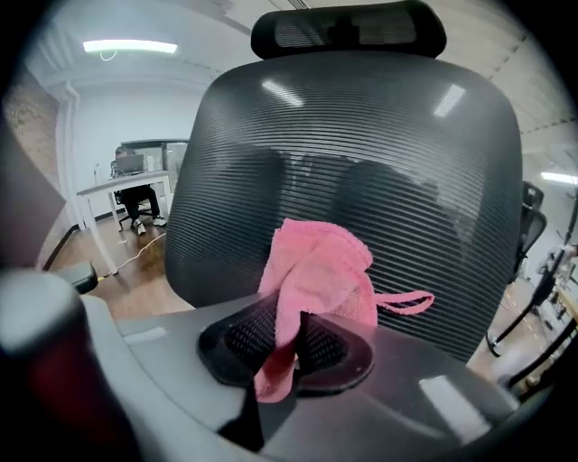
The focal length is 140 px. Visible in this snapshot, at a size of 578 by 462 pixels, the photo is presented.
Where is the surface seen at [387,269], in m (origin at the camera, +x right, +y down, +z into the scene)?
(0.071, 0.030, 0.084)

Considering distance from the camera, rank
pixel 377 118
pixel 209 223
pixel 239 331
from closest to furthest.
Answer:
pixel 239 331 → pixel 377 118 → pixel 209 223

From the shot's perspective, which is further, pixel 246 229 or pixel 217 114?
pixel 217 114

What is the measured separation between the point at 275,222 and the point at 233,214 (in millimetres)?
52

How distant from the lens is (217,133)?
15.9cm

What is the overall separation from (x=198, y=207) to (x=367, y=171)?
0.637 feet

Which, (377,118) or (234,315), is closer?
(234,315)

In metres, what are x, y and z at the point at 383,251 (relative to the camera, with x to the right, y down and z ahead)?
(0.067, 0.017, 0.086)

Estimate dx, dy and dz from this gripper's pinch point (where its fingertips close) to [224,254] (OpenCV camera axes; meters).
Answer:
(-0.066, -0.023, 0.034)

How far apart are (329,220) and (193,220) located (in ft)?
0.568

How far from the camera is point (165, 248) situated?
0.186 m

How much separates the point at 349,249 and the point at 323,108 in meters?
0.131

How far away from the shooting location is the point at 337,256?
0.317 ft

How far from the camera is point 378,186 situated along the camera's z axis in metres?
0.086

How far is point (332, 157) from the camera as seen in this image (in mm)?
99

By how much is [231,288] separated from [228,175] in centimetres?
12.7

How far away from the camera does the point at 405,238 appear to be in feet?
0.261

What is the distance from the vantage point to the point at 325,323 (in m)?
0.068

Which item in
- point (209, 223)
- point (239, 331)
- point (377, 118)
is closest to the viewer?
point (239, 331)

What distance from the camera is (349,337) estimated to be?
54 mm

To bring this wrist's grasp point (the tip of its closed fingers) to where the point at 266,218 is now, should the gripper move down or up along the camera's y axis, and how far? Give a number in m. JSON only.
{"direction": "up", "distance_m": 0.061}

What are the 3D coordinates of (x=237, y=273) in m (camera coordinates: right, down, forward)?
(-0.054, 0.048, 0.132)

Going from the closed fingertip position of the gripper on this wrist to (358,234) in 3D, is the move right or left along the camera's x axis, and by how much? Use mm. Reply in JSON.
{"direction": "right", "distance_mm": 56}

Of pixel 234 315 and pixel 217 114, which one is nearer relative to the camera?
pixel 234 315

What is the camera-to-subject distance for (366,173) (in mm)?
90

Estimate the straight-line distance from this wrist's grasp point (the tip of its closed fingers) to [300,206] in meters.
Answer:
0.072
